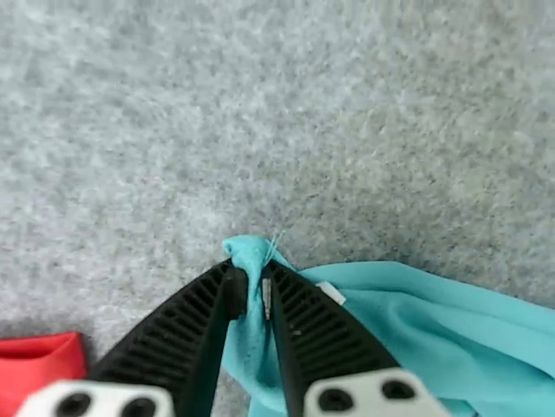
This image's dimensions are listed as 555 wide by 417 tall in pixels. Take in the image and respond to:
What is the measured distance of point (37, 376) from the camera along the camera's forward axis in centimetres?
11.5

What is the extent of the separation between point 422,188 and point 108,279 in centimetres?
9.9

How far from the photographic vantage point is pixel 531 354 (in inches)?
4.90

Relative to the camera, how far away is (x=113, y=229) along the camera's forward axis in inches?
4.61

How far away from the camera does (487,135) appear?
114 millimetres

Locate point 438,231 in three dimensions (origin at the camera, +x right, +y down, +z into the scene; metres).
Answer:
(0.053, 0.009, 0.122)

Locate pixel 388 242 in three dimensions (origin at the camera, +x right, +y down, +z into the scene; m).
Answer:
(0.038, 0.012, 0.123)

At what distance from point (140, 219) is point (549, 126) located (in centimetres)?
12.2

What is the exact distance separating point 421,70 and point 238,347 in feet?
0.319

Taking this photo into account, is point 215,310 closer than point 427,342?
Yes

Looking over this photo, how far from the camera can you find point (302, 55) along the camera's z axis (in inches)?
4.16

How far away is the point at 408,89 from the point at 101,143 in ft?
0.284

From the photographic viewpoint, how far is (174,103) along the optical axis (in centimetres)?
10.8

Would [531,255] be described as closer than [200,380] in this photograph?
No

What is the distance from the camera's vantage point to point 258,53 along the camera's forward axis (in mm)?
105

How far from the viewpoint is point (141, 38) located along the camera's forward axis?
0.336 feet

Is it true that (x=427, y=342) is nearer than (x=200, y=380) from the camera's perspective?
No

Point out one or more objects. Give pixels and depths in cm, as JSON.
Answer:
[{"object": "teal shirt", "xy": [416, 322], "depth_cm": 12.4}]
